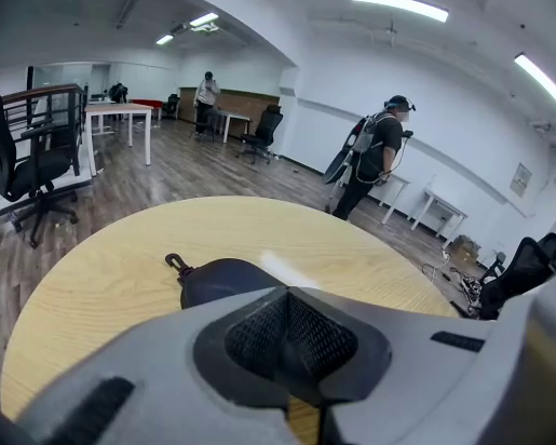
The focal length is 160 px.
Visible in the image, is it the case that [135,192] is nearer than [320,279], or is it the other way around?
[320,279]

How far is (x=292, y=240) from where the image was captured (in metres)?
0.26

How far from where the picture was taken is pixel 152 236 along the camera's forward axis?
18.1cm

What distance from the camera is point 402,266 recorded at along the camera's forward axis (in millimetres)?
272

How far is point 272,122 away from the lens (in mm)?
2772

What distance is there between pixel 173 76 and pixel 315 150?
231.17 inches

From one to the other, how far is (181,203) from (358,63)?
388.7 centimetres

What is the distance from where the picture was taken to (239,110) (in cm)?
382.6

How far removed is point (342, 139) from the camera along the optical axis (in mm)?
2950

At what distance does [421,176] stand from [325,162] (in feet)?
6.57

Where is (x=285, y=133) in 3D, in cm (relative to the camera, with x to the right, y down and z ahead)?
(16.2, -203.7, 339.1)

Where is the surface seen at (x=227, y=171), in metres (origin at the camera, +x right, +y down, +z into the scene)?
(-0.763, -0.756, 2.300)

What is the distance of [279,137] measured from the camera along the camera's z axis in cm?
350.3

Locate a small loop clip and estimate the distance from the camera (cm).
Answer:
(173, 261), 16.2 cm

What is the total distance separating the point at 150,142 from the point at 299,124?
318.7 centimetres

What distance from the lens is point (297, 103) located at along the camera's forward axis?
3050 mm

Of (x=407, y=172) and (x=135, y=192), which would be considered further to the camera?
(x=407, y=172)

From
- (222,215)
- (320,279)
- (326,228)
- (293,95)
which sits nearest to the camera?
(320,279)
